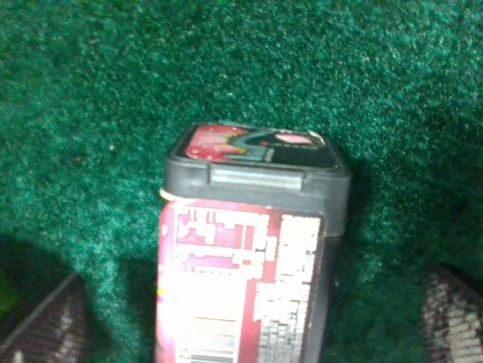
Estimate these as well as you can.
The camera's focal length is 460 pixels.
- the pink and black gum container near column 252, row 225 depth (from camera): 0.095 m
